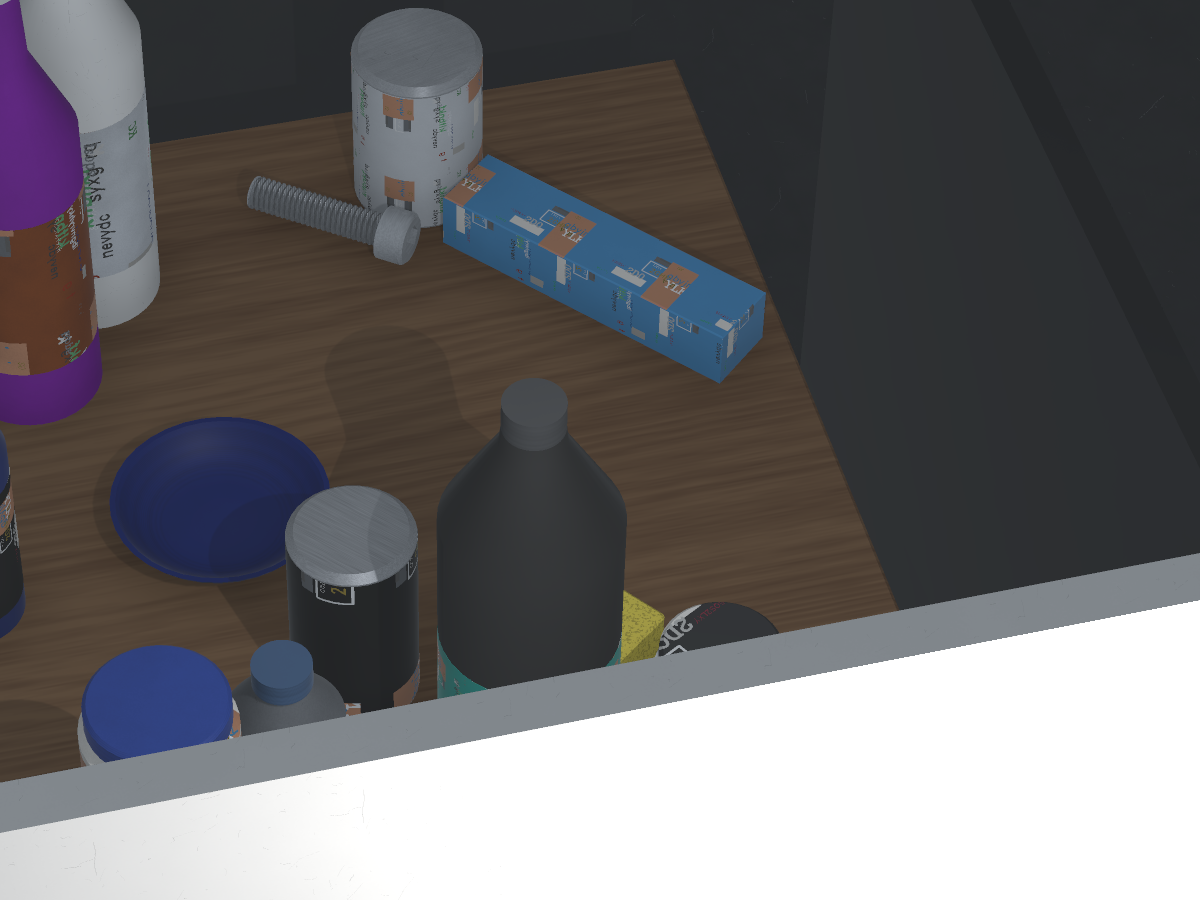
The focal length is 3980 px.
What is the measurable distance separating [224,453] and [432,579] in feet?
0.458

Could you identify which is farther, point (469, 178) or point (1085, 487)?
point (469, 178)

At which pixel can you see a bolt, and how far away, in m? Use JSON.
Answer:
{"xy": [340, 218], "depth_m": 2.266}

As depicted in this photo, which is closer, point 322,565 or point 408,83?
point 322,565

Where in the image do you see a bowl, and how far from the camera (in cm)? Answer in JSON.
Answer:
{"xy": [213, 498], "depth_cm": 214.4}

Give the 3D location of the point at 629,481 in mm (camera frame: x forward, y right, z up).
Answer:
(2166, 16, -17)

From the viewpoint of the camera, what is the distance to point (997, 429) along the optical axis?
2.235 meters

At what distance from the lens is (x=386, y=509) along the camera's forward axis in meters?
1.986

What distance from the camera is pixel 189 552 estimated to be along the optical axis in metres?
2.118

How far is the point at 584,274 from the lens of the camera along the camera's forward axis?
7.299 feet

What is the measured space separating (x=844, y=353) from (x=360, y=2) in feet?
1.240

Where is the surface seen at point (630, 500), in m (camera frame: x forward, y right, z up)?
(2.156, 0.017, -0.027)

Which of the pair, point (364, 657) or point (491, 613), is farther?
point (364, 657)

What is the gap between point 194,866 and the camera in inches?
51.93

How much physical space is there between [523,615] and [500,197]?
48.7cm

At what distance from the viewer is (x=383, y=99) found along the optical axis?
87.29 inches

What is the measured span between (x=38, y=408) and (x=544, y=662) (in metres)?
0.446

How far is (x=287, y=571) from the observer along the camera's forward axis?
1.986m

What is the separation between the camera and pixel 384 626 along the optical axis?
6.521ft
